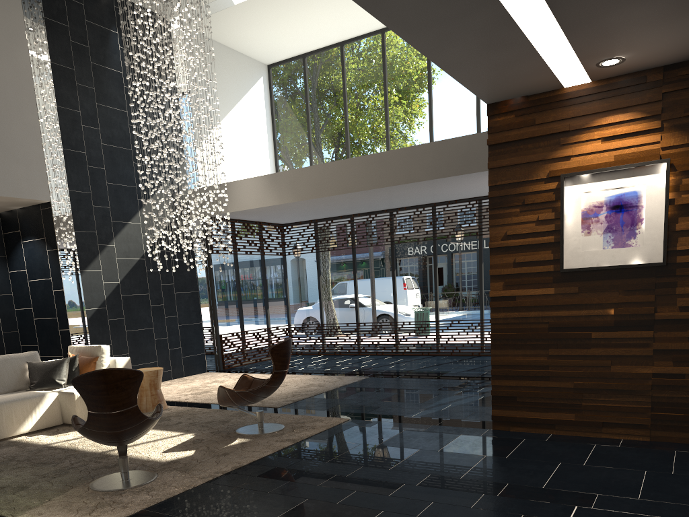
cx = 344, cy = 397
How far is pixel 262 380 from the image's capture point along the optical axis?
20.0ft

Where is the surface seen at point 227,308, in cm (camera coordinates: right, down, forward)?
(-225, -171, 1111)

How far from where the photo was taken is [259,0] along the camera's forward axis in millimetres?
9201

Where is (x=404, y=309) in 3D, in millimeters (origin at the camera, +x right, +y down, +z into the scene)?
(1163, -1716, 11328)

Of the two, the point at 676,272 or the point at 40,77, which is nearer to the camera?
the point at 676,272

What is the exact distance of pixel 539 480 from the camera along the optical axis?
3936 millimetres

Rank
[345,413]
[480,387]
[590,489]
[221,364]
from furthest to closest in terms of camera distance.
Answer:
[221,364] → [480,387] → [345,413] → [590,489]

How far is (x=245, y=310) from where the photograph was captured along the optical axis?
1156 centimetres

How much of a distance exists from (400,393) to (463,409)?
1316 mm

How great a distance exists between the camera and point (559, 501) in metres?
3.56

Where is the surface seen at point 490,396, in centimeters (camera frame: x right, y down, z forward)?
(174, -1, 689)

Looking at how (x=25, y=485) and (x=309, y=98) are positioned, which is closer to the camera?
(x=25, y=485)

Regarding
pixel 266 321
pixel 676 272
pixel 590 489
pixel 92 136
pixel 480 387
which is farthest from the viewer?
pixel 266 321

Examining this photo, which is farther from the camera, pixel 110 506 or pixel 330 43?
pixel 330 43

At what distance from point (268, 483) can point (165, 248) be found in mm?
6057

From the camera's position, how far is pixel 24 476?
4.76 meters

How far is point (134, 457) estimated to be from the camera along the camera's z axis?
5.15 m

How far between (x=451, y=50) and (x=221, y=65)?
8574mm

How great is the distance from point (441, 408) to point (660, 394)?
230 cm

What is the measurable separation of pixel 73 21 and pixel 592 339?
8326 mm

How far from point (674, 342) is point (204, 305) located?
26.5 feet

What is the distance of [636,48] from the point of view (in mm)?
3829

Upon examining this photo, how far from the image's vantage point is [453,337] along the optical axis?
10870 mm
